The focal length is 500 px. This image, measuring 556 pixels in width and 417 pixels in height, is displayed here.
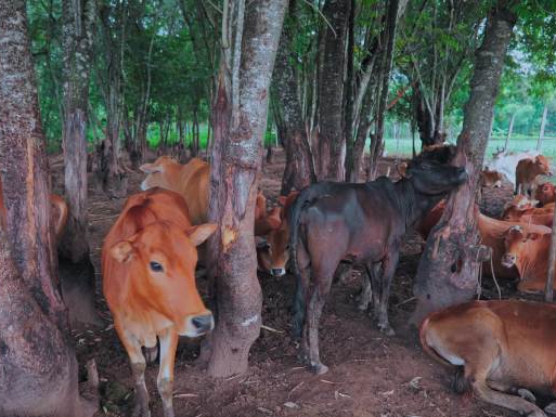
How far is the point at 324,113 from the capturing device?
8.67 m

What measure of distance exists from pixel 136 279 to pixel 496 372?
329 centimetres

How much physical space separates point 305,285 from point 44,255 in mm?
2476

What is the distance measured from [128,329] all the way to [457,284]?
353 centimetres

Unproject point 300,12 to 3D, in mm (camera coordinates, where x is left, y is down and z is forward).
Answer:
(-534, -4614, 11717)

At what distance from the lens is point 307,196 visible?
4999 millimetres

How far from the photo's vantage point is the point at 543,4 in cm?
522

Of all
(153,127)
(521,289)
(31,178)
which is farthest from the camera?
(153,127)

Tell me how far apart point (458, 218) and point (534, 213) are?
472 centimetres

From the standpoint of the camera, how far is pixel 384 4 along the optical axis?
1005cm

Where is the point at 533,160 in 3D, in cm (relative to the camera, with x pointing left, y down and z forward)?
(-751, -140, 1469)

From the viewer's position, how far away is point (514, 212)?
950 centimetres

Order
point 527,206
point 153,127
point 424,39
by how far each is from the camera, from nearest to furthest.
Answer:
1. point 527,206
2. point 424,39
3. point 153,127

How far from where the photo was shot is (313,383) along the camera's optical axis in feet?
14.5

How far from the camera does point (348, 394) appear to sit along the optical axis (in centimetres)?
425

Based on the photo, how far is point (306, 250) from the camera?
4984mm

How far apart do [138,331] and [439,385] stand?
2.69 m

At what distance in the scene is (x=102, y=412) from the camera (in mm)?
3975

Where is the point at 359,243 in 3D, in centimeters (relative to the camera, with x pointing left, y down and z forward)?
(-84, 36, 515)

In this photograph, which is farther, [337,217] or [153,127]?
[153,127]

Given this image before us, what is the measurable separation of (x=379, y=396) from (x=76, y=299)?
132 inches

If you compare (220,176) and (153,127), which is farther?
(153,127)

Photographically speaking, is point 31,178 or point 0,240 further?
point 31,178
